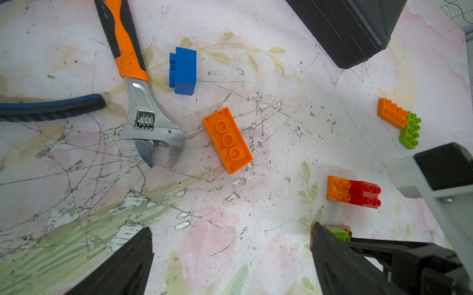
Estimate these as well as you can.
What's the actual width across the blue brick located at [182, 70]?
[a] 54 mm
[b] 36 mm
[c] 24 mm
c
Distance of the blue brick located at [182, 70] from the lens?
[a] 77 mm
[b] 154 mm
b
depth check: the adjustable wrench vs the upturned orange brick located at [228, 140], which is farther
[a] the adjustable wrench
[b] the upturned orange brick
b
